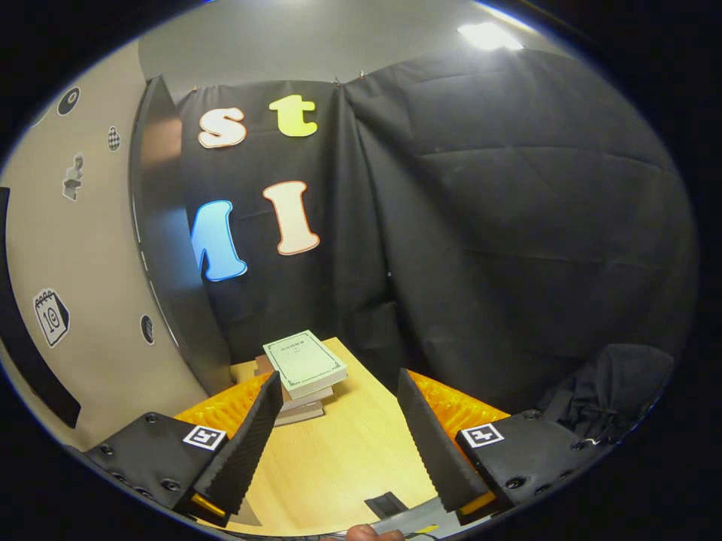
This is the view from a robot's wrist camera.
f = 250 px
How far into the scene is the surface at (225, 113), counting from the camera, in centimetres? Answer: around 62.4 centimetres
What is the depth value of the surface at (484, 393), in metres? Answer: around 0.735 metres
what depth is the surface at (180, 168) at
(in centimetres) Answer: around 44.4 centimetres
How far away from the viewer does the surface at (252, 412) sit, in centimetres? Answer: around 8.8 centimetres
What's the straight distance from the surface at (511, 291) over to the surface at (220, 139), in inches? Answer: around 45.0 inches
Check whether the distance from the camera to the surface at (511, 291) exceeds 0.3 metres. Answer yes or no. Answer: yes
